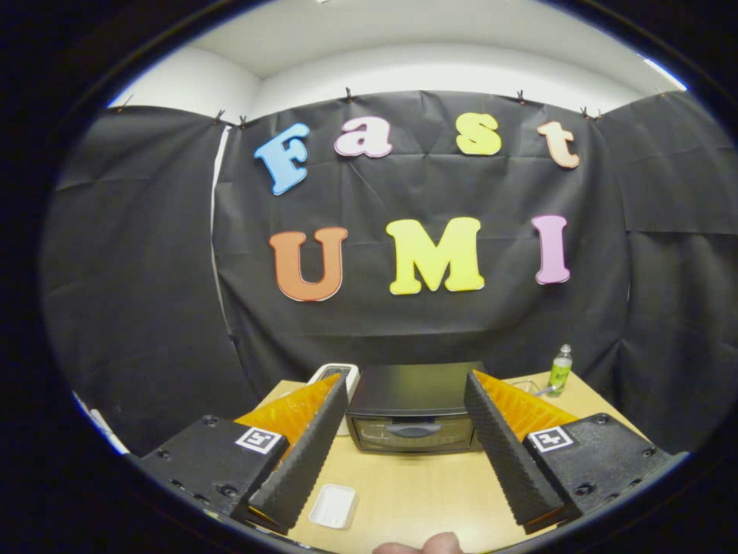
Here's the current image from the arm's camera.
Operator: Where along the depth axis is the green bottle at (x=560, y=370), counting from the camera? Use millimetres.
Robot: 499
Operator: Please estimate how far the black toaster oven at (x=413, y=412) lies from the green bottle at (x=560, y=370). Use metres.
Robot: 0.465
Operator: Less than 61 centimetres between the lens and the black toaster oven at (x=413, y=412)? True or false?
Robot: True
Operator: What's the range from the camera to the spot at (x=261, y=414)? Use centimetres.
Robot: 9.1
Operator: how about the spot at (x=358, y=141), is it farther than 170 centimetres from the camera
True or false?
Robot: False
